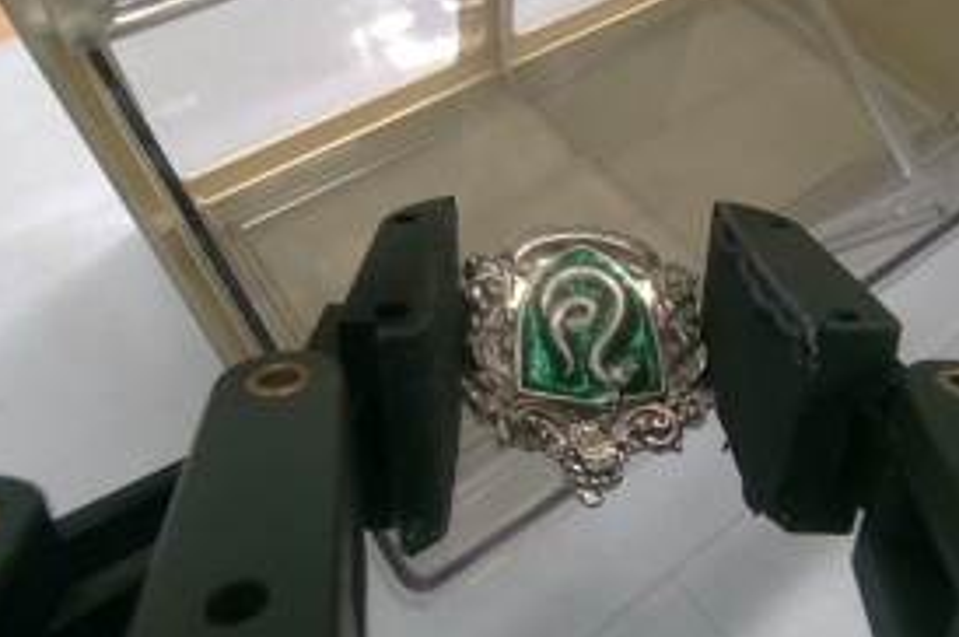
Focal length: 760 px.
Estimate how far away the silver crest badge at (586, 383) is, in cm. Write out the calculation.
Actual span ≈ 3.3 cm
Edge pixels: (564, 228), (602, 495)
Span in the image = √((602 - 564)² + (495 - 228)²) = 270 px
Distance = focal length × actual span / span in the image = 760 × 3.3 / 270 = 9.3 cm
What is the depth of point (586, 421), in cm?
8.5
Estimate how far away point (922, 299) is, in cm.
23.6
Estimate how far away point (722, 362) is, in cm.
9.3
